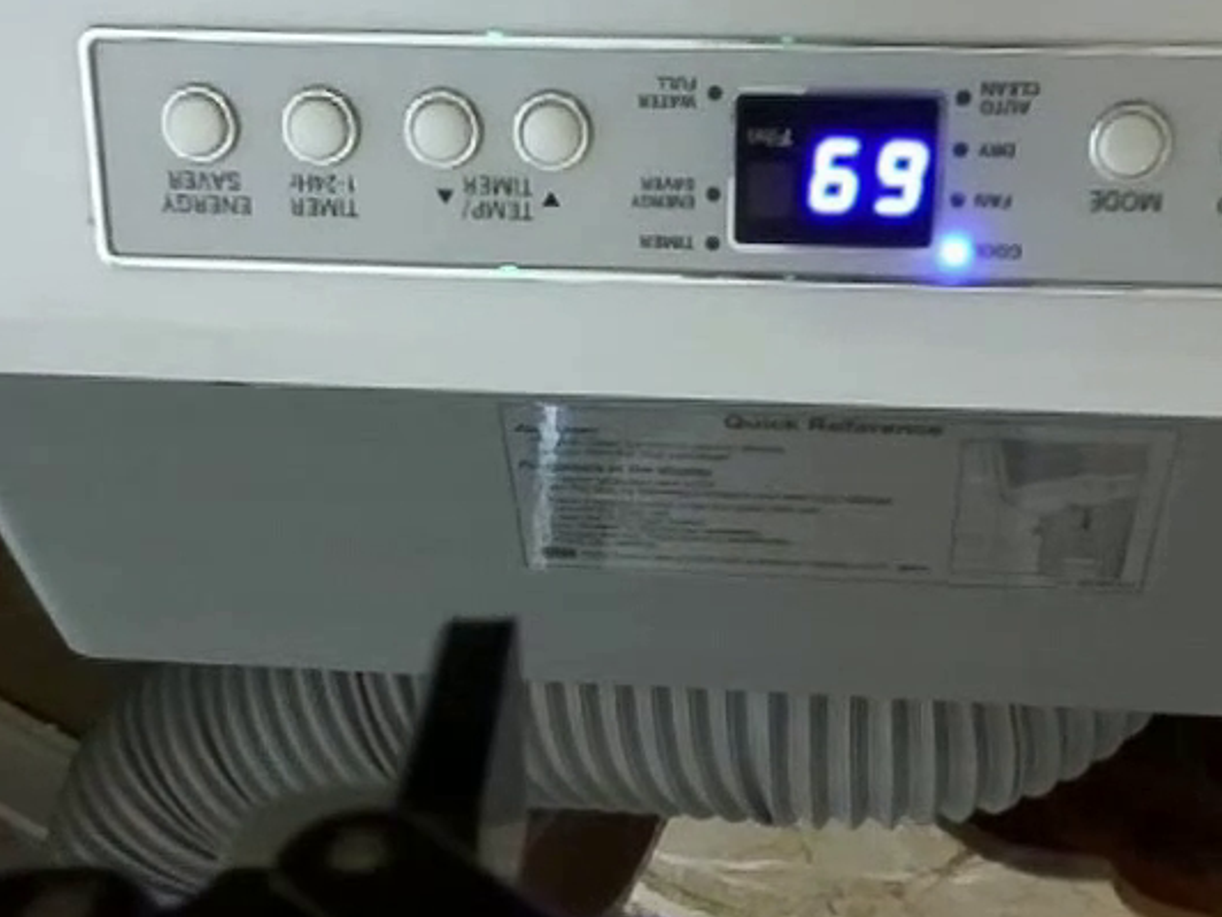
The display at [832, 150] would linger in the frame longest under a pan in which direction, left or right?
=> right
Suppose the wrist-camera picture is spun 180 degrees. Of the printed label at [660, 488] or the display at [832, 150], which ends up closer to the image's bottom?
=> the display
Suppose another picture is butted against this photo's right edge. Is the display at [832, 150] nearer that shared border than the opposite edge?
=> yes
